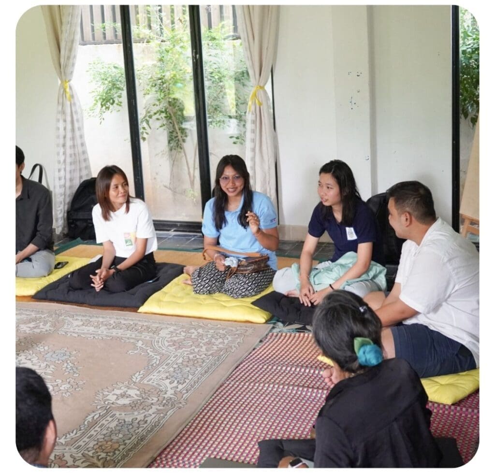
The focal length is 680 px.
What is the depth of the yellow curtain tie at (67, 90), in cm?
577.7
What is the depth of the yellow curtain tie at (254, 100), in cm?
519.5
